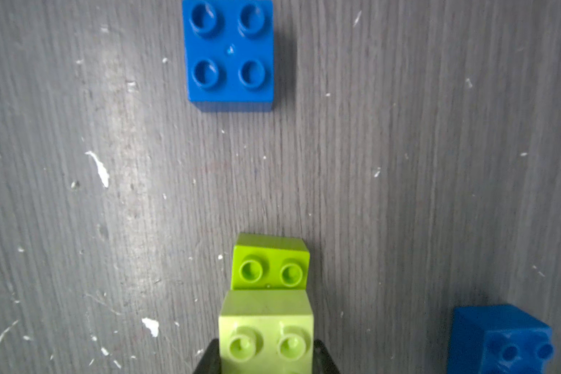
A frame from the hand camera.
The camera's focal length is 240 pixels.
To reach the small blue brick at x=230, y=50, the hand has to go left.
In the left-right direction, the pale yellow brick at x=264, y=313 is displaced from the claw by 0.4 centimetres left.
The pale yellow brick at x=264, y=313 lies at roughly 8.1 centimetres from the camera.
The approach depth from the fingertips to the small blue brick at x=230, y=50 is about 3.8 centimetres.
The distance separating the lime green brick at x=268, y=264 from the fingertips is 3.2 centimetres.
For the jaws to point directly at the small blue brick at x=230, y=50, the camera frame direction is up.
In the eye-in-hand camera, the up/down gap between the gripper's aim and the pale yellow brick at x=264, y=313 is 2.4 centimetres up.
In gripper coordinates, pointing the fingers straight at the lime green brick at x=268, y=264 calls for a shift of 0.3 centimetres left and 2.7 centimetres up.
